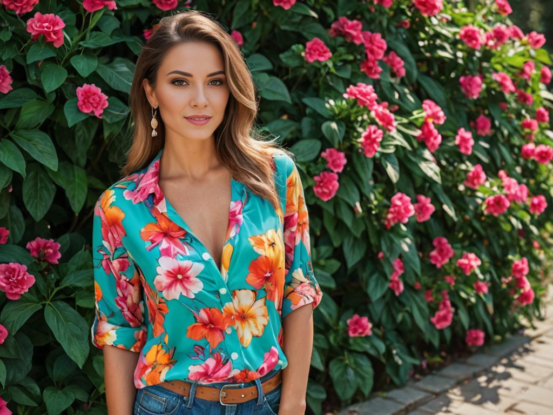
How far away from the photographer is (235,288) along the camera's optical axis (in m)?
1.79

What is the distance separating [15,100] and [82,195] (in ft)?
1.37

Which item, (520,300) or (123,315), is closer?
(123,315)

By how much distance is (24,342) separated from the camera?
235 centimetres

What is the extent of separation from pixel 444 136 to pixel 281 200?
2.13 metres

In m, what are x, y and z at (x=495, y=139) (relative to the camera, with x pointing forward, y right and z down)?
(4.17, 1.39, -0.43)

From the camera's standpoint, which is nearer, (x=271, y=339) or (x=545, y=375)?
(x=271, y=339)

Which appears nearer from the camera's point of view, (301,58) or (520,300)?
(301,58)

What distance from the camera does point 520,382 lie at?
3723mm

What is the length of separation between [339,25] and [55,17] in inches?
58.9

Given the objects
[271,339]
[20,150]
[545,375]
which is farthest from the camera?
[545,375]

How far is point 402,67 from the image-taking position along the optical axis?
3.49 m

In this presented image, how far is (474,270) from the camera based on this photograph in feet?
12.4

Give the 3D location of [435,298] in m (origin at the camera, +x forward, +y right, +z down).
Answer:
(3.68, 0.89, 0.51)

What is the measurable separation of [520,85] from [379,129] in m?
1.67

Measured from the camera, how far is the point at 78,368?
8.13 feet

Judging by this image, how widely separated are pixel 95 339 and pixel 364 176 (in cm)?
160

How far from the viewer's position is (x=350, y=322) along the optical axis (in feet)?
10.7

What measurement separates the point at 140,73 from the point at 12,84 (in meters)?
0.81

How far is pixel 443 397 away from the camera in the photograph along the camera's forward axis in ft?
11.6

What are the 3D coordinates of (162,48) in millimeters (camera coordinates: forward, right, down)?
(1888, -328, -456)

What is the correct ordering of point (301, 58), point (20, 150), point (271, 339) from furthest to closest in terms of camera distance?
point (301, 58) → point (20, 150) → point (271, 339)

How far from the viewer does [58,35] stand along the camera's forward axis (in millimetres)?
2346
